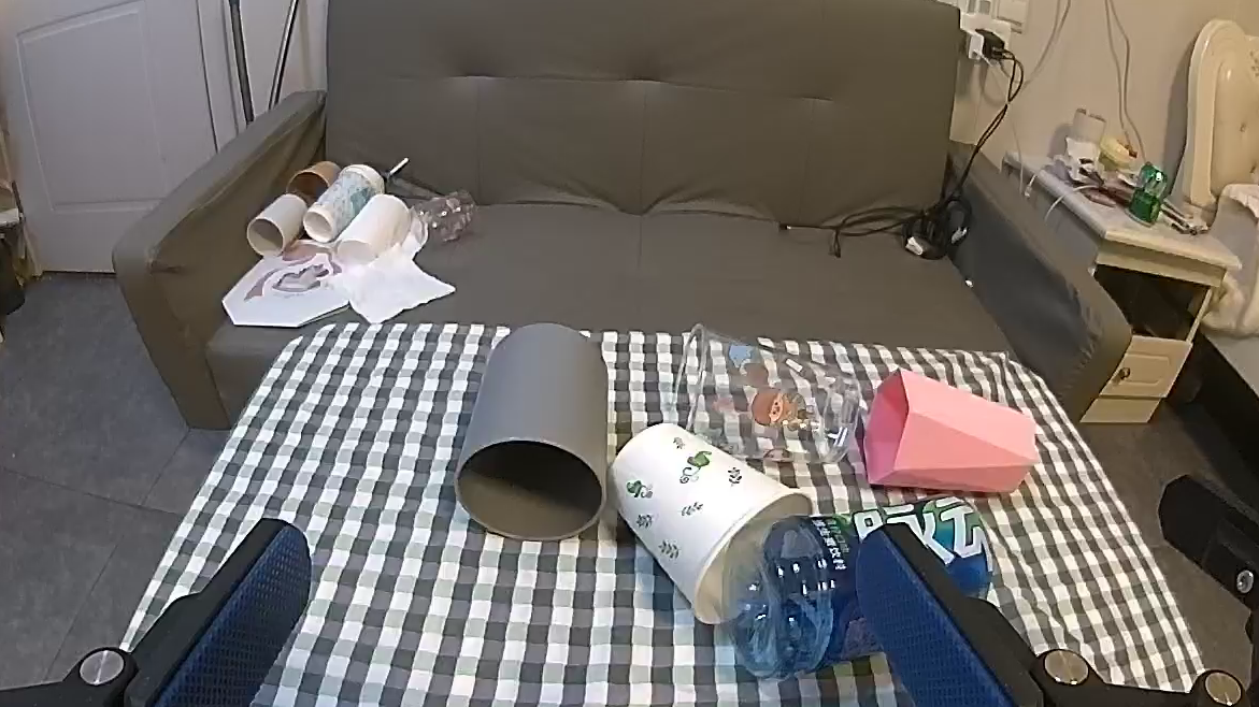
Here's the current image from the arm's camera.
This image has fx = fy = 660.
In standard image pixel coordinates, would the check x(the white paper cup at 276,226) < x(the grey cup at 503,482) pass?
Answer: yes
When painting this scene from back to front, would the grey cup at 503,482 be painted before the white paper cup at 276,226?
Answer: no
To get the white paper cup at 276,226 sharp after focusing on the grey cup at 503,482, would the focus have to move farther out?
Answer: yes
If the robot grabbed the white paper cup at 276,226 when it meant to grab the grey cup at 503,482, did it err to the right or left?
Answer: left
